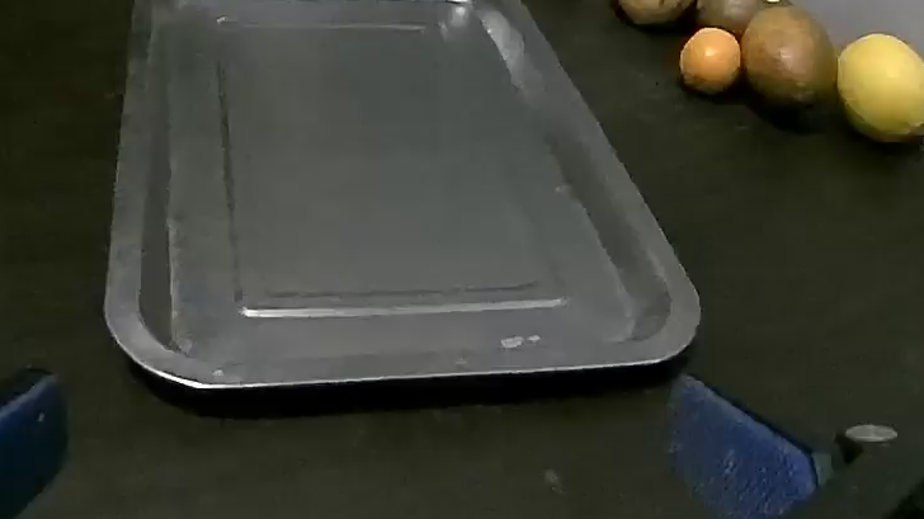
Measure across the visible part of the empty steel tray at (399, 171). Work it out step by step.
Real size ≈ 20.9 cm
Edge pixels: (116, 178), (628, 178)
Apparent size = 628 − 116 = 512 px
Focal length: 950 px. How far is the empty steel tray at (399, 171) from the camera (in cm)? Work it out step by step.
Depth = focal length × real size / apparent size = 950 × 20.9 / 512 = 38.8 cm
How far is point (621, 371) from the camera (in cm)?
30.1
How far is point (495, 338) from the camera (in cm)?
32.5
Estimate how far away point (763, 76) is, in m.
0.46
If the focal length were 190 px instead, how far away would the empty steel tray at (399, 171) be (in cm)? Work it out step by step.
Depth = focal length × real size / apparent size = 190 × 20.9 / 512 = 7.8 cm
